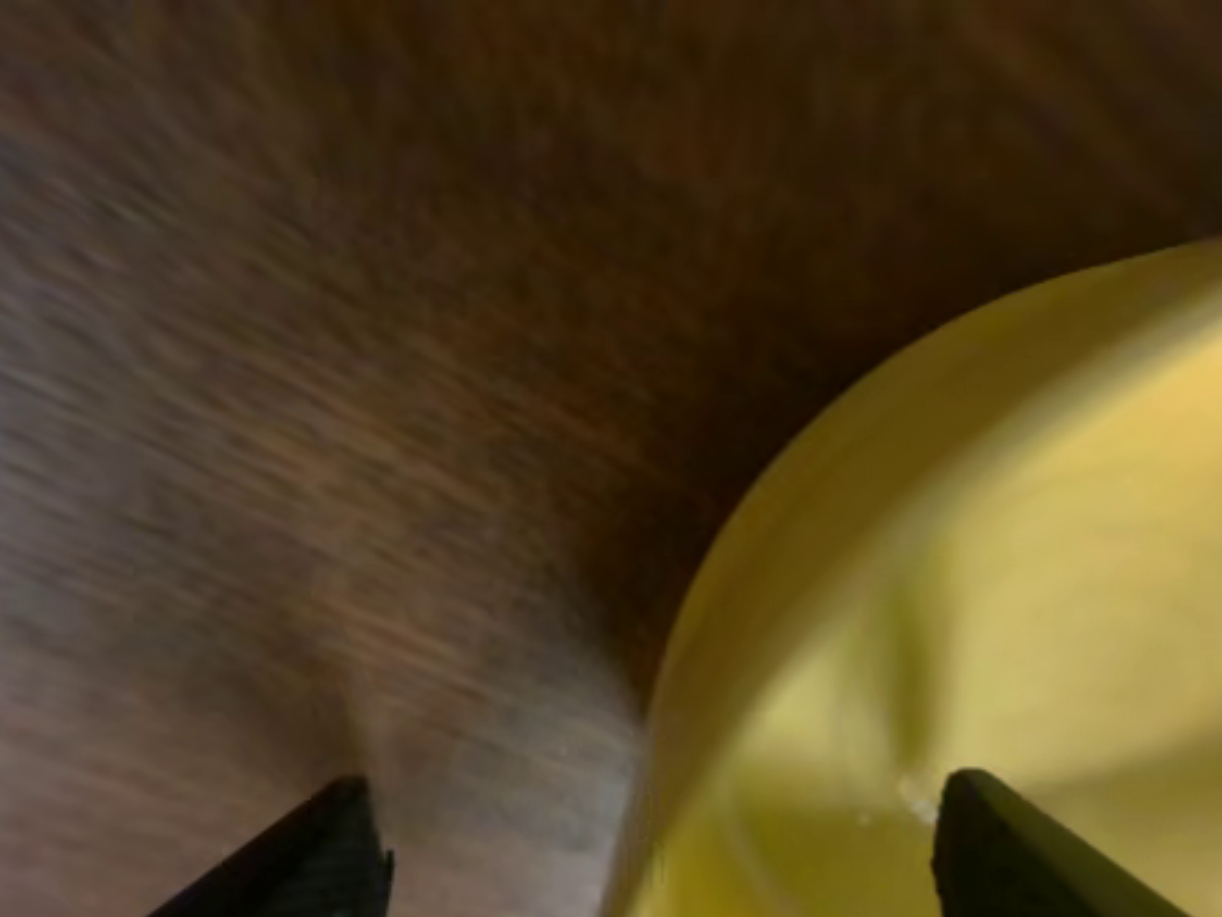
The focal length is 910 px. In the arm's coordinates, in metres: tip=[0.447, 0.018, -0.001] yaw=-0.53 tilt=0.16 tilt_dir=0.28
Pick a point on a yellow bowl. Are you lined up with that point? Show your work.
Yellow bowl: at (1131, 568)
Going straight down, the gripper lands at: (654, 780)
Offset right in the image ≈ 0.054 m
Offset up in the image ≈ 0.022 m
Image right, in the arm's axes = (cos(yaw), sin(yaw)) = (cos(-0.53), sin(-0.53)) = (0.863, -0.506)
Image up, in the arm's axes = (-sin(yaw), cos(yaw)) = (0.506, 0.863)
Move = offset right × image right + offset up × image up = 0.054 × (0.863, -0.506) + 0.022 × (0.506, 0.863) = (0.058, -0.008) m
Goal = tip + move = (0.447, 0.018) + (0.058, -0.008) = (0.505, 0.010) m
Distance to move = √(0.058² + (-0.008)²) = 0.059 m
Lined up (within 0.02 m)? 0.059 ≥ 0.02, so no
